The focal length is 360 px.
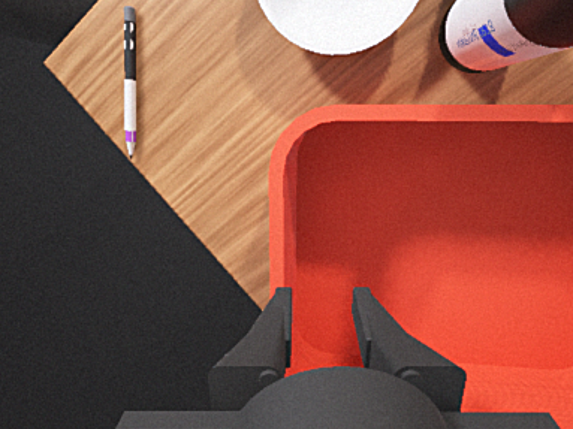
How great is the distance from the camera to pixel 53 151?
1259mm

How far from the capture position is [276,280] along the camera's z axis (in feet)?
0.646

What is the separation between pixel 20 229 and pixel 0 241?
102mm

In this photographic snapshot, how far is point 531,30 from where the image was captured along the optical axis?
0.124 m

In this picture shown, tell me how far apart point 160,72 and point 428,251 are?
220 mm

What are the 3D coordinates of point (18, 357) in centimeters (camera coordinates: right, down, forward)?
(-108.2, 57.8, 152.6)

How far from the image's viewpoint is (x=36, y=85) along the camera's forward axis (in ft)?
3.943

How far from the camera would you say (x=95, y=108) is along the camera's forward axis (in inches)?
10.00

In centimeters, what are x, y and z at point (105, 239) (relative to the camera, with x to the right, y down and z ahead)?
(-65.1, 9.0, 132.5)

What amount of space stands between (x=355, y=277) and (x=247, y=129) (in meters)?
0.129

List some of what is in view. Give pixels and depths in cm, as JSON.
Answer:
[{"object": "pen", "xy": [130, 76], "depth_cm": 23.8}, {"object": "bin", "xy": [528, 251], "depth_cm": 23.7}]

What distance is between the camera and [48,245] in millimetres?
1364

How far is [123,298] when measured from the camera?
4.531 ft

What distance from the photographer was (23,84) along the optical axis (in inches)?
47.51

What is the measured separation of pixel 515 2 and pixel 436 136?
0.107 meters
